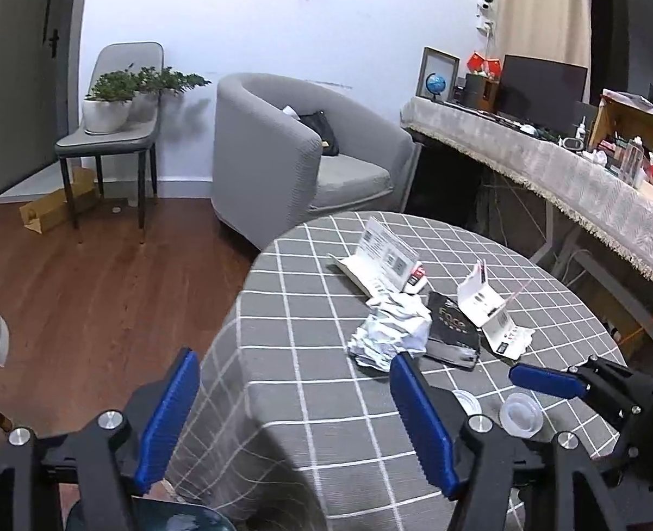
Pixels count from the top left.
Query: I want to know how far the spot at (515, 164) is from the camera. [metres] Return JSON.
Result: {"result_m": 1.027}
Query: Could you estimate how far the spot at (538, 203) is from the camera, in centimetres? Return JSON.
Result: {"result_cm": 131.6}
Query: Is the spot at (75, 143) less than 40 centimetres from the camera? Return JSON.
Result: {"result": false}
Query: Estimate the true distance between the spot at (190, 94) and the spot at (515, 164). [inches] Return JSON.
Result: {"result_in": 56.1}
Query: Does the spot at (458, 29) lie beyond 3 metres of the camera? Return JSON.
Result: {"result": false}
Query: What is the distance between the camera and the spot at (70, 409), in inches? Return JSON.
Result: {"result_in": 22.3}
